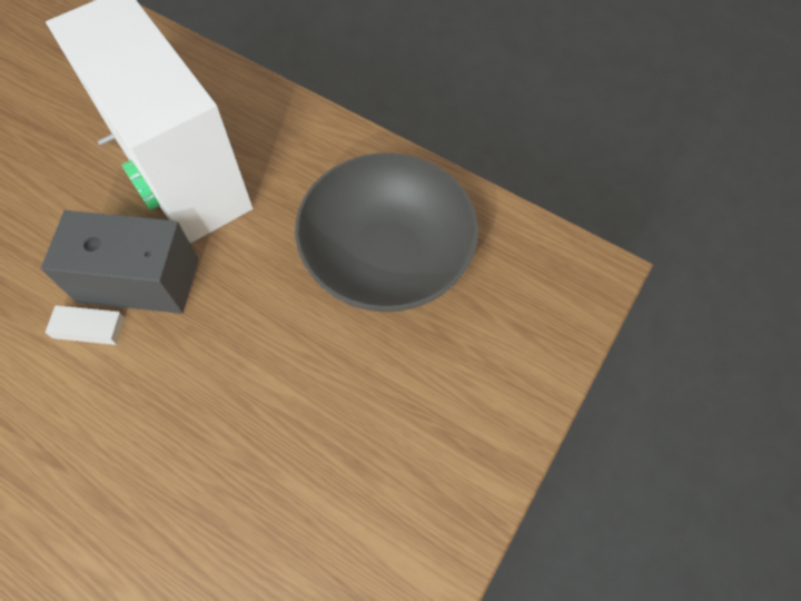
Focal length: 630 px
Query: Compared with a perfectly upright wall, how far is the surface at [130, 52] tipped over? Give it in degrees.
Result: 90
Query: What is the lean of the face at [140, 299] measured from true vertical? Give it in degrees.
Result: 0
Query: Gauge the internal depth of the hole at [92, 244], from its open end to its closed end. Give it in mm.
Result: 6
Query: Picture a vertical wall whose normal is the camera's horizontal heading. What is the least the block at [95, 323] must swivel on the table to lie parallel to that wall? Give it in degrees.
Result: 6
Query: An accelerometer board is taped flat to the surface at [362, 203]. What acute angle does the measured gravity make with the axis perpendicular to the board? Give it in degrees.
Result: 33
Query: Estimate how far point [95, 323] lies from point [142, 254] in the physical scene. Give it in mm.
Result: 85
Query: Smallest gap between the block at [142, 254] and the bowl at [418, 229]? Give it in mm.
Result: 98
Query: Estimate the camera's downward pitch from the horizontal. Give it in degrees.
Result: 65
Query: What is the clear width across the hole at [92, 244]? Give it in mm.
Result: 14
